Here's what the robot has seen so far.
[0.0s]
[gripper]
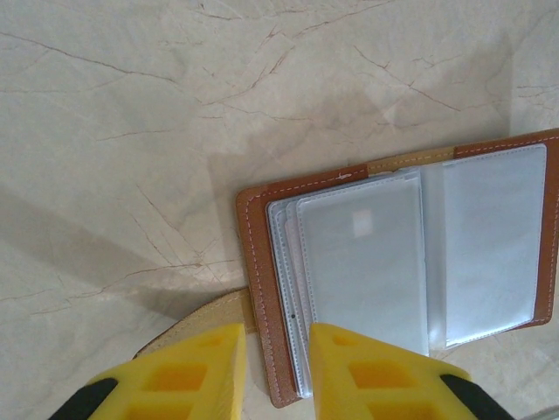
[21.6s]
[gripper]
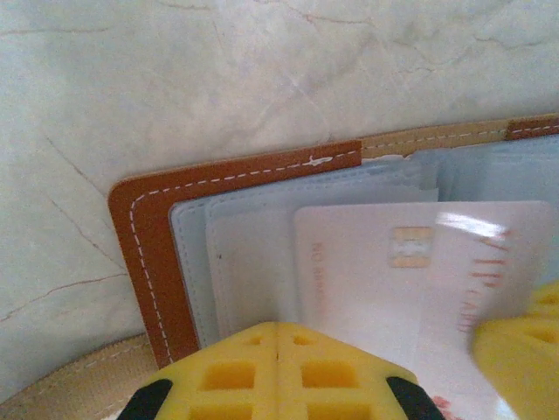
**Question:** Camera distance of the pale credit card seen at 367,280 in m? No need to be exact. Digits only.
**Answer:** 0.08

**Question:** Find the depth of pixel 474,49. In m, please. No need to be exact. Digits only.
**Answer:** 0.09

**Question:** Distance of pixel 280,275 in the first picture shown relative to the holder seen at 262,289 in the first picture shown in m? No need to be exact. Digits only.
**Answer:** 0.01

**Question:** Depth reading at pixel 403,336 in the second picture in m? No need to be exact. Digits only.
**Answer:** 0.09

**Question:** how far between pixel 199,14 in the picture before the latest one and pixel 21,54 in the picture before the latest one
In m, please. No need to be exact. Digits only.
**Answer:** 0.06

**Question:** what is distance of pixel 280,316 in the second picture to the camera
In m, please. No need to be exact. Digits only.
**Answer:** 0.09

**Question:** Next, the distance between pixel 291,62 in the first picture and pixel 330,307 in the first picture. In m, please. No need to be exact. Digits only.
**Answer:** 0.10

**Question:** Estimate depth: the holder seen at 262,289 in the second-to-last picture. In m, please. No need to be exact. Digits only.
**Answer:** 0.14

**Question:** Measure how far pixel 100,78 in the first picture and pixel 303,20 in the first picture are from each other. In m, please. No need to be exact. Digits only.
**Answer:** 0.07

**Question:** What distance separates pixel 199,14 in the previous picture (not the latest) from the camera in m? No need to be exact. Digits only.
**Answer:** 0.11

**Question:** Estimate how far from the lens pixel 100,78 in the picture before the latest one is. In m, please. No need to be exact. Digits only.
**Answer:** 0.11

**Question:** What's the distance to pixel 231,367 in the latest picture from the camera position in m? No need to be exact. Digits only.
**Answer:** 0.07

